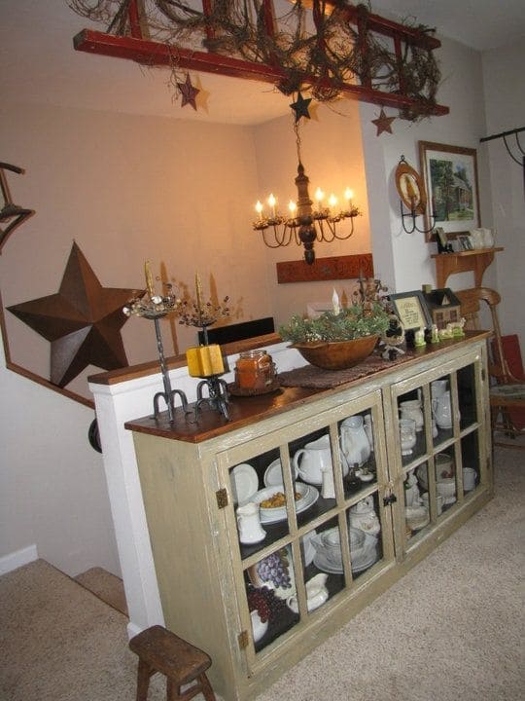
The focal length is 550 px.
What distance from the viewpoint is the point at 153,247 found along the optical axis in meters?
4.28

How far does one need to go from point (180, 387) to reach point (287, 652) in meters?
0.95

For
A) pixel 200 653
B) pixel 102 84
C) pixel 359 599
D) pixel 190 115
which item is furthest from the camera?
pixel 190 115

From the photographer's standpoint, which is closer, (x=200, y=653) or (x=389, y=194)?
(x=200, y=653)

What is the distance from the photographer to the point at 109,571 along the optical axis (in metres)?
3.05

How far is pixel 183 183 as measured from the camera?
448cm

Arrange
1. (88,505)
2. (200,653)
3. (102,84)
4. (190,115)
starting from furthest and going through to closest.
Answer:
(190,115) > (102,84) > (88,505) > (200,653)

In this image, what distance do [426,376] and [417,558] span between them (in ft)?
2.50

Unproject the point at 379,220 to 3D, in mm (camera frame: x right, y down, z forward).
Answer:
(648, -718, 3018)

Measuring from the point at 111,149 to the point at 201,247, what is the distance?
1043 mm

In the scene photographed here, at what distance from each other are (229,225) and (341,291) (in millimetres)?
1203

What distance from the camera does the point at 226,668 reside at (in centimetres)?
164

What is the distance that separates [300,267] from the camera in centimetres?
477

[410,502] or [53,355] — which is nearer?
[410,502]

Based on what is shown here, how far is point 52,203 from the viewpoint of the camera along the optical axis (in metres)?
3.72

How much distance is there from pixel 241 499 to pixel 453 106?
2.92m

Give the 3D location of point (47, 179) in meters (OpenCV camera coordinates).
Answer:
(-1.46, -1.15, 3.69)

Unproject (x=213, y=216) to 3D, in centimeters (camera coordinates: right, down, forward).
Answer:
(-42, -115, 471)

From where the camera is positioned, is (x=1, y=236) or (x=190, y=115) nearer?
(x=1, y=236)

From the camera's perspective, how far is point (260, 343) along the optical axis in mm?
2225

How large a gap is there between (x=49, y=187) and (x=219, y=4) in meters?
2.12

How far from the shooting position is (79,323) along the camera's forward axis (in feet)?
12.3

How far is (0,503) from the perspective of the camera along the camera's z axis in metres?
2.61
